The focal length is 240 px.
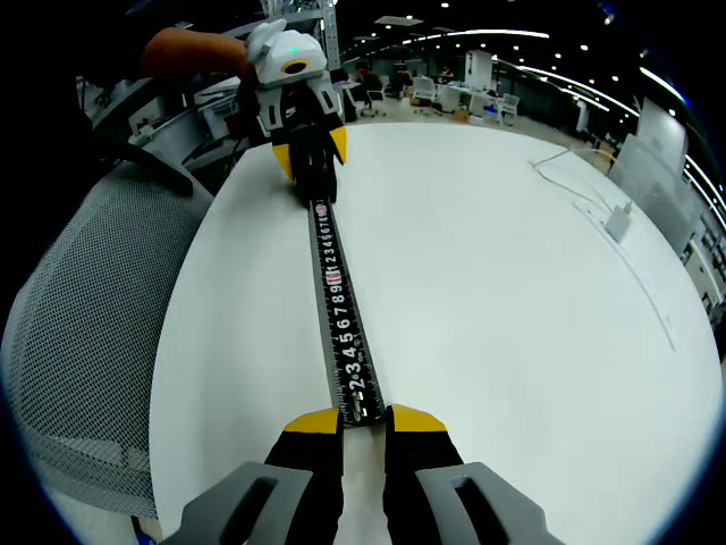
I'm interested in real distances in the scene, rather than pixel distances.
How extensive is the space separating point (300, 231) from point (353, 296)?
107 mm

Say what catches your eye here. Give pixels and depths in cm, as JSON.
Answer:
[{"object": "blade", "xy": [337, 295], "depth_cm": 16.6}]

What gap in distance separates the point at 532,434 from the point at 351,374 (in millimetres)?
124

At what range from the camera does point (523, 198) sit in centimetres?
26.9

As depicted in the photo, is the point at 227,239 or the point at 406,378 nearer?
the point at 406,378

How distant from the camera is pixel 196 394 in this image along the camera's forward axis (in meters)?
0.128

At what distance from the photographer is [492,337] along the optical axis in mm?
149

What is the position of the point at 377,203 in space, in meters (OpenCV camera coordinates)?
(0.013, -0.094, 0.253)

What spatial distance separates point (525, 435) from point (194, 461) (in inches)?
8.41

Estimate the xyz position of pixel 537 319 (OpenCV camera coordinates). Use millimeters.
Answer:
(136, 24, 155)

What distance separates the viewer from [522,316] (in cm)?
15.8

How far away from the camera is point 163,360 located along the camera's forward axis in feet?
0.466

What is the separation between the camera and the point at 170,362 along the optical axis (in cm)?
14.2

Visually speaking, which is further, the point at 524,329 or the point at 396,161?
the point at 396,161

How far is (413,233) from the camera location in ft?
0.718

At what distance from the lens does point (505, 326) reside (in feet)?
0.505

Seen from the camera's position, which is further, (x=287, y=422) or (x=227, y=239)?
(x=227, y=239)

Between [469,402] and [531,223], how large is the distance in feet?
0.756
